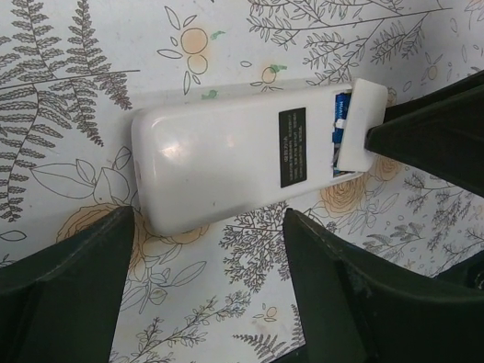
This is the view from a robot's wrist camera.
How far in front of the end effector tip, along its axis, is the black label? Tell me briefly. Around 4.6 centimeters to go.
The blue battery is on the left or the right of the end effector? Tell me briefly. Should be right.
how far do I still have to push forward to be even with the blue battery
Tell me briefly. Roughly 6.6 centimeters ahead of the tips.
